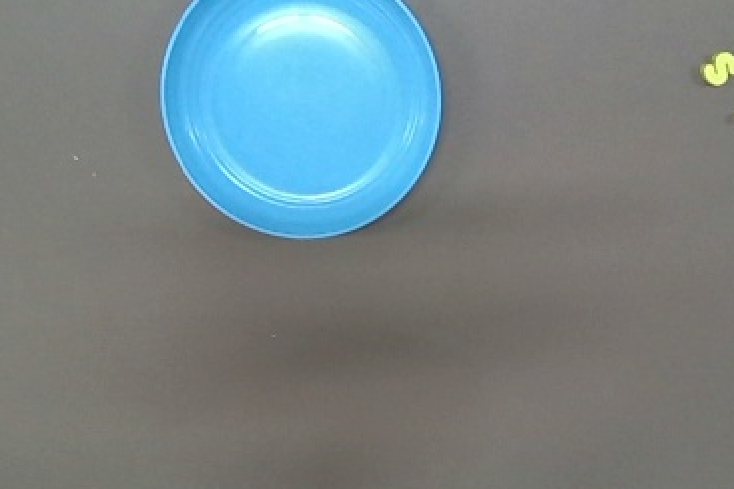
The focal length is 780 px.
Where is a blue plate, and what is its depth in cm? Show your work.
Location: (300, 80)
Opposite edges: (162, 96), (439, 96)
Size in pixels = 439 - 162 = 277 px
Actual size ≈ 19.6 cm
Distance = focal length * actual size / size in pixels = 780 * 19.6 / 277 = 55.2 cm
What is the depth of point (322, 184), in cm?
57.8
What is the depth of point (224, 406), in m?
0.63
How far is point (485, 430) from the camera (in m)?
0.64
